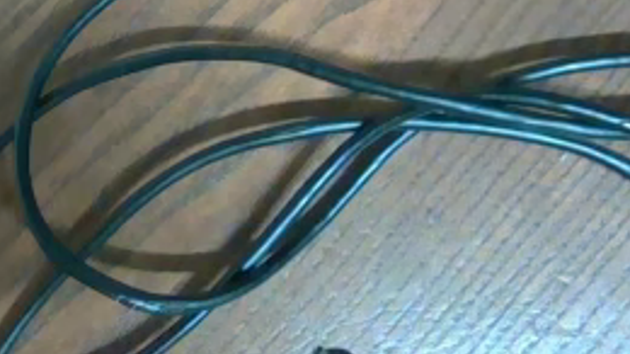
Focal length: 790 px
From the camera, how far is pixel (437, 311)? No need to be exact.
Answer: 22cm.
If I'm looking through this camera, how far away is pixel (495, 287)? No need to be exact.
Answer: 23cm.
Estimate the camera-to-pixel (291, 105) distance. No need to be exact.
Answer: 23cm.
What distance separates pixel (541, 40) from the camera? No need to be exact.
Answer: 23cm.
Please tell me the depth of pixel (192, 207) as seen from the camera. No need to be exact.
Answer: 22cm.
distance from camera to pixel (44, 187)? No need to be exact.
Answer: 22cm.
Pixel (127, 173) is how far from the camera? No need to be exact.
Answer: 22cm.
